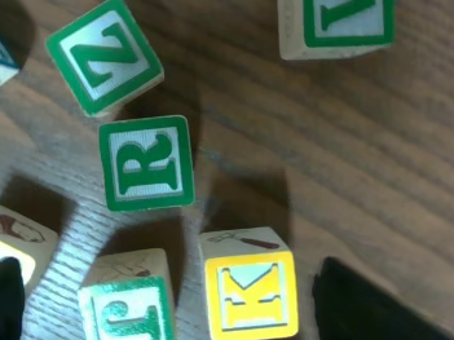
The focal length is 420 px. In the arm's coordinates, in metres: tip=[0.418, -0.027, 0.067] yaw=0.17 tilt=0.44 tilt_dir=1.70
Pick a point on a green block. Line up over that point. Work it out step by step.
Green block: pixel (144, 145)
Where the gripper would land: (160, 214)
Gap right in the picture ≈ -0.005 m
Gap up in the picture ≈ 0.029 m
Picture right, in the arm's axes = (cos(yaw), sin(yaw)) = (cos(0.17), sin(0.17)) = (0.986, 0.169)
Picture up, in the arm's axes = (-sin(yaw), cos(yaw)) = (-0.169, 0.986)
Move = gap right · picture right + gap up · picture up = -0.005 · (0.986, 0.169) + 0.029 · (-0.169, 0.986) = (-0.010, 0.028) m
Target = tip + move = (0.418, -0.027) + (-0.010, 0.028) = (0.408, 0.001) m
Distance to move = √((-0.010)² + 0.028²) = 0.030 m
Lined up before the move (within 0.02 m)? 0.030 ≥ 0.02, so no
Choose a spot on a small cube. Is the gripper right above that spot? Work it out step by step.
Small cube: pixel (245, 255)
Where the gripper would land: (160, 214)
Gap right in the picture ≈ 0.028 m
Gap up in the picture ≈ -0.007 m
Picture right, in the arm's axes = (cos(yaw), sin(yaw)) = (cos(0.17), sin(0.17)) = (0.986, 0.169)
Picture up, in the arm's axes = (-sin(yaw), cos(yaw)) = (-0.169, 0.986)
Move = gap right · picture right + gap up · picture up = 0.028 · (0.986, 0.169) + (-0.007) · (-0.169, 0.986) = (0.029, -0.002) m
Target = tip + move = (0.418, -0.027) + (0.029, -0.002) = (0.447, -0.029) m
Distance to move = √(0.029² + (-0.002)²) = 0.029 m
Lined up (within 0.02 m)? 0.029 ≥ 0.02, so no
